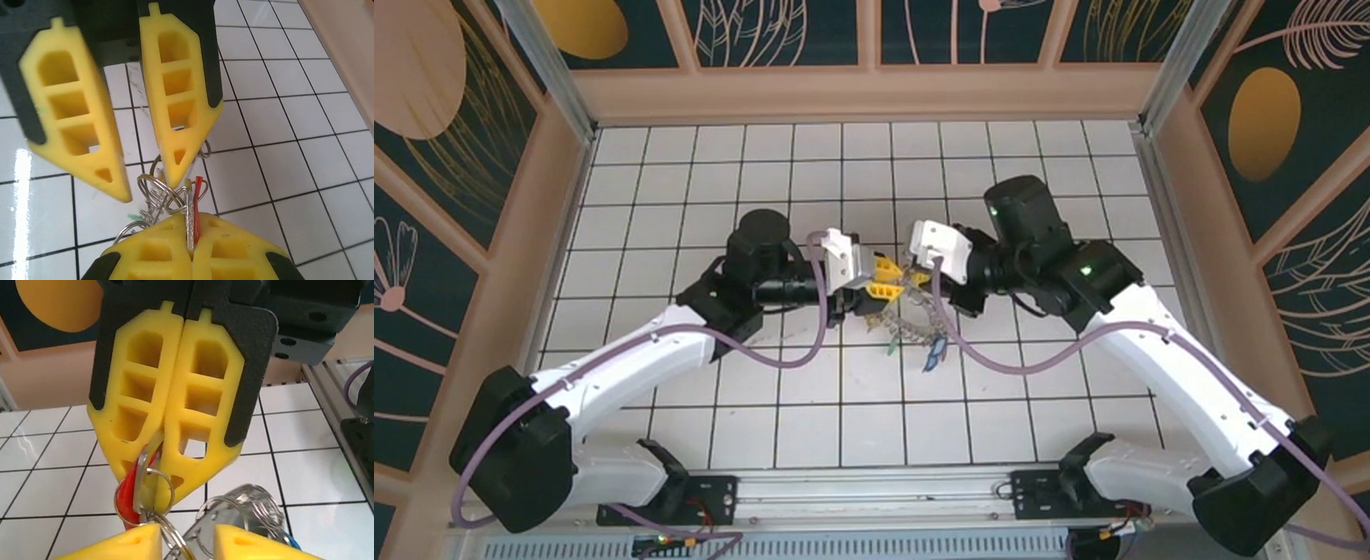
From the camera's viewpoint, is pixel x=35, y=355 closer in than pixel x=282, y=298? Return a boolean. false
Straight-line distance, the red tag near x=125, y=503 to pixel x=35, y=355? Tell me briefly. Roughly 71.8 centimetres.
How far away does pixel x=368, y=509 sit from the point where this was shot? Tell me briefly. Estimated at 37.2 centimetres.
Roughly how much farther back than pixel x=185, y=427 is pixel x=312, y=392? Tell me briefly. Close to 49.0 centimetres.
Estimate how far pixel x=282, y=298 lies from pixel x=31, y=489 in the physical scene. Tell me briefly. Best guess: 49.7 centimetres.
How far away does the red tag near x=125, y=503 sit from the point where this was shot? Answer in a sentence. It's 9.5 centimetres away.
